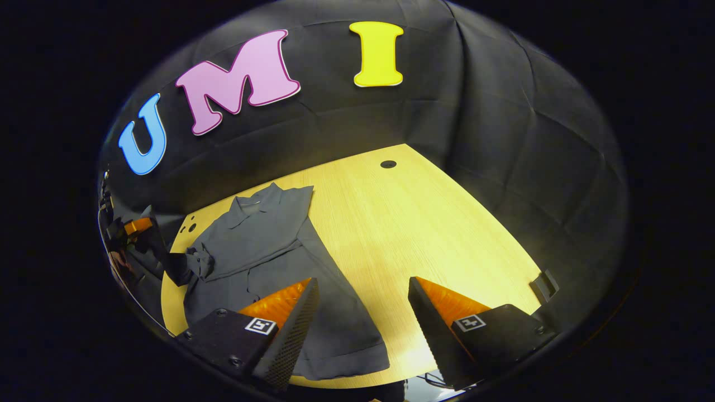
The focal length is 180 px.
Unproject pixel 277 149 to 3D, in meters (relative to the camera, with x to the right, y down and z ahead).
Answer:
(-0.276, -0.215, 0.538)

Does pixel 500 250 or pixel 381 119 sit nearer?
pixel 500 250

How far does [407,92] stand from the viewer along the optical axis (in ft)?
1.536

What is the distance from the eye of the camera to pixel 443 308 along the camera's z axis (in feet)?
0.274

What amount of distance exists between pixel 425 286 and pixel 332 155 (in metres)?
0.617

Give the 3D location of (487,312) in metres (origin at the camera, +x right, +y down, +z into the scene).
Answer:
(0.070, 0.066, 0.061)

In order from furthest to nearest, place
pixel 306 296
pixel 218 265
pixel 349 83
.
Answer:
1. pixel 349 83
2. pixel 218 265
3. pixel 306 296

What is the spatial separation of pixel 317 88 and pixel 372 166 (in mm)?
344

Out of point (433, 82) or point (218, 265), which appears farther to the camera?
point (433, 82)

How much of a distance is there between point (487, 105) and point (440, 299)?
2.243 feet

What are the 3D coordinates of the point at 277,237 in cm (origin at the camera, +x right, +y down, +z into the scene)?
(-19.6, 8.7, 39.4)

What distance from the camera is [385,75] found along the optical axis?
39.6 cm

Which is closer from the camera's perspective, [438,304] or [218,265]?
[438,304]

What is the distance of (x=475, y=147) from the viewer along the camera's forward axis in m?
0.530

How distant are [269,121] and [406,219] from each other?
19.50 inches

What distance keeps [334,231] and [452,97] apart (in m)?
0.651

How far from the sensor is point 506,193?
1.627 feet

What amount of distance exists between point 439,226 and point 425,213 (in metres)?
0.053

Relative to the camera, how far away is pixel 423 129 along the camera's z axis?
2.011ft

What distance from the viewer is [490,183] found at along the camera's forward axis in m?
0.544

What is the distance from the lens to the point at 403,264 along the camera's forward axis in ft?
0.998

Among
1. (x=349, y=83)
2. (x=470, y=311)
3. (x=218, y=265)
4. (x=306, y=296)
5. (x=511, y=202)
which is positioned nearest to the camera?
(x=470, y=311)

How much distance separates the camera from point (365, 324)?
222mm
